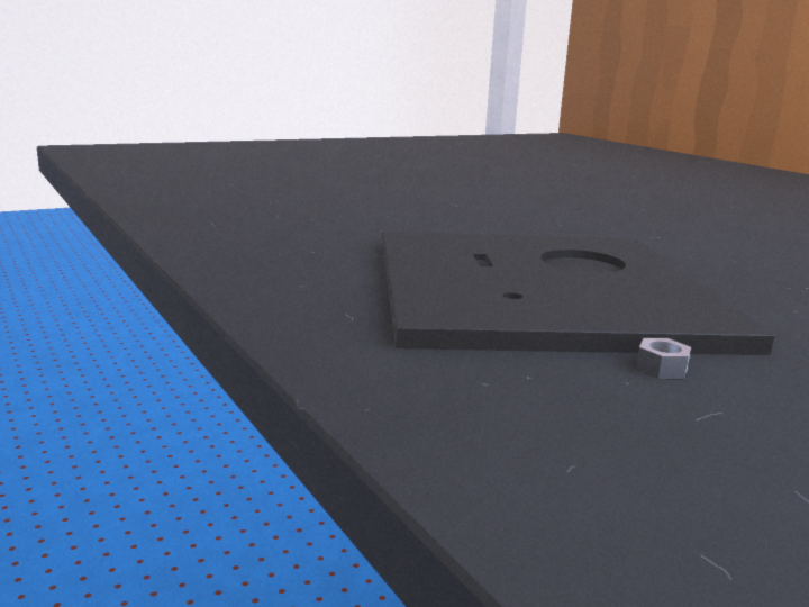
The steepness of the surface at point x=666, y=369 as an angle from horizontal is 90 degrees.
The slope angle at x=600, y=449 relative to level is 0 degrees.
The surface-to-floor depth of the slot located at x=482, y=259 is 0.004 metres.
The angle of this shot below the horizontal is 19 degrees.
